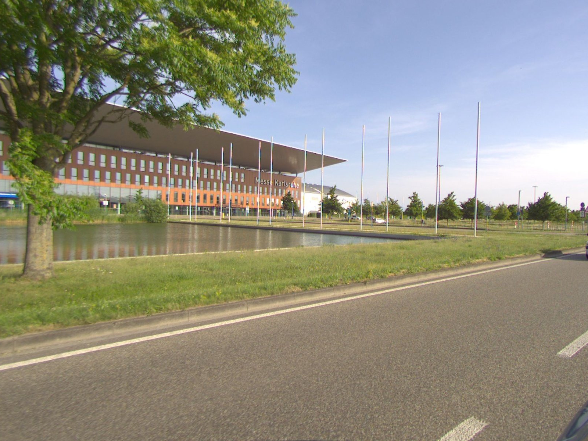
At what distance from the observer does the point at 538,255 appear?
14420 mm

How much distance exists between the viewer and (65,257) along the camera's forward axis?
12.9 metres

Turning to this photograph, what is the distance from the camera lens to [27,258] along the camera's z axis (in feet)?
29.3

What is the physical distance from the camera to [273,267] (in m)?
12.3

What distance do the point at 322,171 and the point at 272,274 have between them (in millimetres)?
34189

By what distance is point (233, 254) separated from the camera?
14857 millimetres

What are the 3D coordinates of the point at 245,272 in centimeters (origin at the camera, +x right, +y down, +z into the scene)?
(-152, 157, 1163)

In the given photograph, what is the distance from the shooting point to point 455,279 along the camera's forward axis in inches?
353

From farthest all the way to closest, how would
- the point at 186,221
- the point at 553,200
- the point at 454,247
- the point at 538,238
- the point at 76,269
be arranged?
the point at 553,200, the point at 186,221, the point at 538,238, the point at 454,247, the point at 76,269

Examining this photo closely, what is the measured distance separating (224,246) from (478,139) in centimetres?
2722

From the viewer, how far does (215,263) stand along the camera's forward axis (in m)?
12.5

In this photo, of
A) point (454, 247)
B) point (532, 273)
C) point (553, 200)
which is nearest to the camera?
point (532, 273)

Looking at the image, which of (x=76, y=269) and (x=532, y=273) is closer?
(x=532, y=273)

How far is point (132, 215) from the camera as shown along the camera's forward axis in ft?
199

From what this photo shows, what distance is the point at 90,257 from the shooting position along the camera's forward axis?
1342 centimetres

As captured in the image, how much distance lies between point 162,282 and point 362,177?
35283 mm

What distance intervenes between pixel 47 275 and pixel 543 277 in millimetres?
12463

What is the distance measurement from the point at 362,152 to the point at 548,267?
32743mm

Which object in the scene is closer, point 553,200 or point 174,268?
point 174,268

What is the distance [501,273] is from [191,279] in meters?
8.46

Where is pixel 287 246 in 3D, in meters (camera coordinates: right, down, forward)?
(-0.30, 1.24, 18.38)

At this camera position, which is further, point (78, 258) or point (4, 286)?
point (78, 258)

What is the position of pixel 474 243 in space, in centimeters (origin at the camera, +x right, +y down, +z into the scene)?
(1228, 148, 2428)
